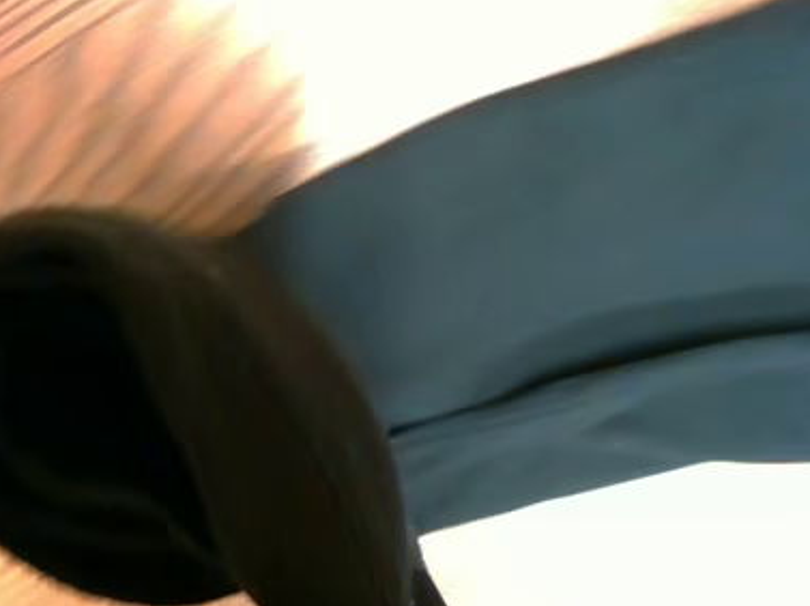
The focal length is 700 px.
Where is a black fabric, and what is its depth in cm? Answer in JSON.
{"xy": [697, 258], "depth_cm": 25.6}
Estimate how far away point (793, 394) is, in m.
0.264
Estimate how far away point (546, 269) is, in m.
0.253
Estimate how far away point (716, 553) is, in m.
0.308
